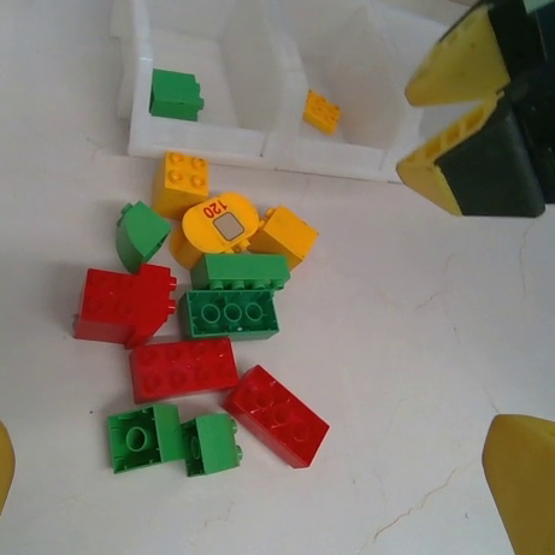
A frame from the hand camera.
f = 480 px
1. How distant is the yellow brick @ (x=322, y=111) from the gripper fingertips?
roughly 41.8cm
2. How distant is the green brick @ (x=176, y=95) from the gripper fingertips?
roughly 32.5cm
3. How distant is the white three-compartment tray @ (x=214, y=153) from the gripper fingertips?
roughly 29.4cm
